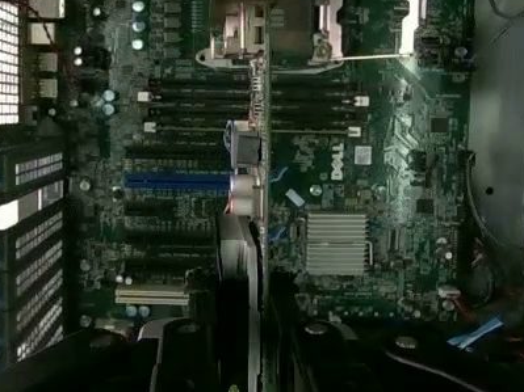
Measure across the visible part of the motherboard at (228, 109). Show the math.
Real size ≈ 29.7 cm
Edges: (43, 114), (468, 104)
Size in the image = √((468 - 43)² + (114 - 104)²) = 425 px
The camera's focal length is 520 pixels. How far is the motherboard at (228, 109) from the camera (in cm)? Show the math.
Depth = focal length · real size / size in the image = 520 · 29.7 / 425 = 36.3 cm
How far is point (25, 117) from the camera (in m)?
0.334
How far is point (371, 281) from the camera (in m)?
0.370
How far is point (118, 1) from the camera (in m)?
0.360
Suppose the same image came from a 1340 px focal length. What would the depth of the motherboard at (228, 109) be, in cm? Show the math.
Depth = focal length · real size / size in the image = 1340 · 29.7 / 425 = 93.6 cm
